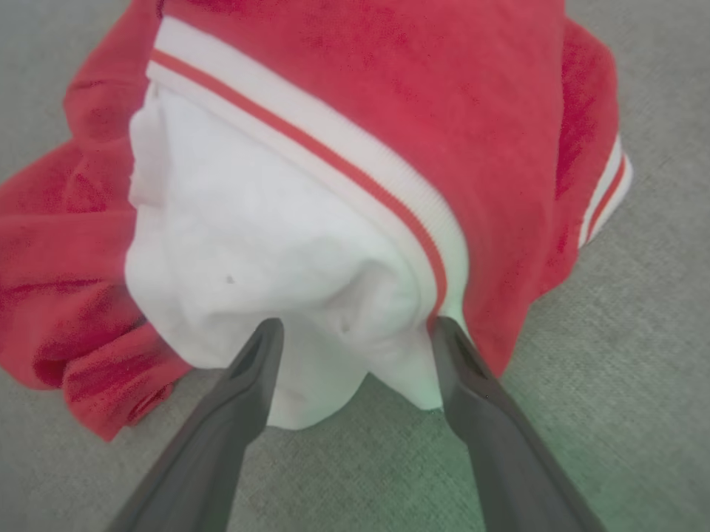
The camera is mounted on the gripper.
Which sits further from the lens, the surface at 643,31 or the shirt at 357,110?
the surface at 643,31
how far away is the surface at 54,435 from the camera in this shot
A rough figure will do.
around 14 centimeters
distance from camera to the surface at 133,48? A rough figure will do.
around 13 centimeters
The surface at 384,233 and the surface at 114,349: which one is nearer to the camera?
the surface at 384,233
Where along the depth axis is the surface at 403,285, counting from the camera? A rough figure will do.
around 9 centimeters
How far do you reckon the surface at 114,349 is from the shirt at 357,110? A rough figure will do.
around 11 centimeters
